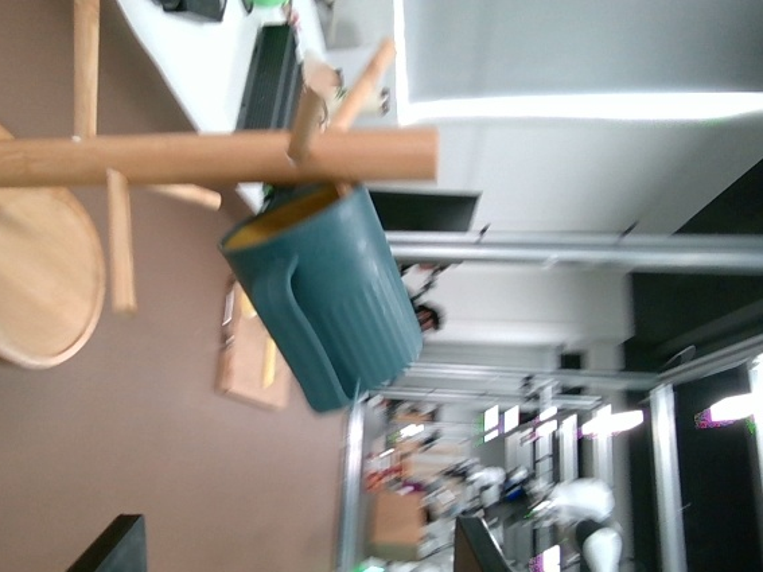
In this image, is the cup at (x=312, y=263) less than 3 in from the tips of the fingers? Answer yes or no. no
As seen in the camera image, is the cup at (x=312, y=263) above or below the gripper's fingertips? above
